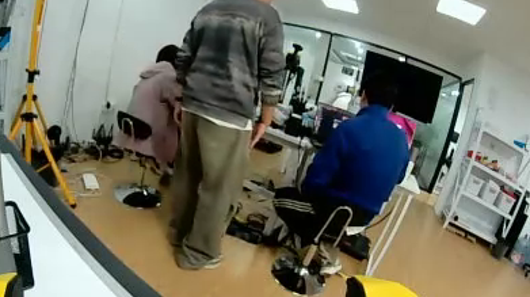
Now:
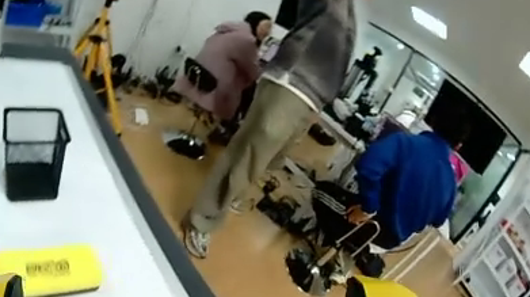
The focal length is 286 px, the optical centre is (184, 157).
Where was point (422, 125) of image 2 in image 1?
[359, 102]
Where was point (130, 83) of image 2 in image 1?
[71, 151]
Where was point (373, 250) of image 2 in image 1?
[351, 231]
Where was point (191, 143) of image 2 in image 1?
[145, 193]
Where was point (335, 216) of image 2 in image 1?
[304, 215]
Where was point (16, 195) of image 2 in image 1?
out of view
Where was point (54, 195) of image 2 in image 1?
[31, 284]
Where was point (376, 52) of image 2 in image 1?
[296, 48]
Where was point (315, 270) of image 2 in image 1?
[303, 271]
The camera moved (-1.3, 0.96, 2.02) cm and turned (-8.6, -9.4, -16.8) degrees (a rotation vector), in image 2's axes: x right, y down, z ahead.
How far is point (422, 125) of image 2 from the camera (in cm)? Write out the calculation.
Same point in image 1: (359, 102)
Lens distortion: too large to triangulate
Estimated depth ~ 195.8 cm
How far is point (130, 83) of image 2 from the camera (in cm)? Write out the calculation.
Same point in image 1: (71, 151)
Lens distortion: too large to triangulate
Estimated depth ~ 271.1 cm
